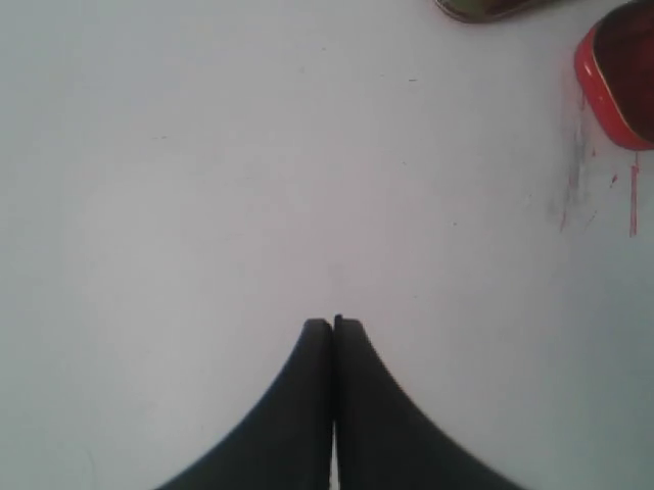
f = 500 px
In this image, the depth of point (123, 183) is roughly 286 mm.
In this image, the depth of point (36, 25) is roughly 296 mm.
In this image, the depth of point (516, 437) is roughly 274 mm.
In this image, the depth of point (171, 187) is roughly 286 mm.
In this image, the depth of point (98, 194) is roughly 285 mm.
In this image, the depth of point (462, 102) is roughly 292 mm.
